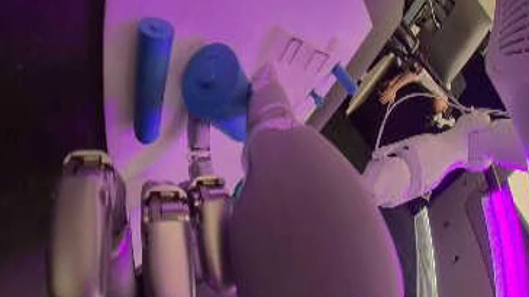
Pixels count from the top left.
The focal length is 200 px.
> How far back from the lens is the blue cylinder @ <152, 78>?
A) 0.14 m
B) 0.07 m
B) 0.07 m
> I'd like the real length of the blue cylinder @ <152, 78>, please.
A) 0.05 m
B) 0.08 m
A) 0.05 m
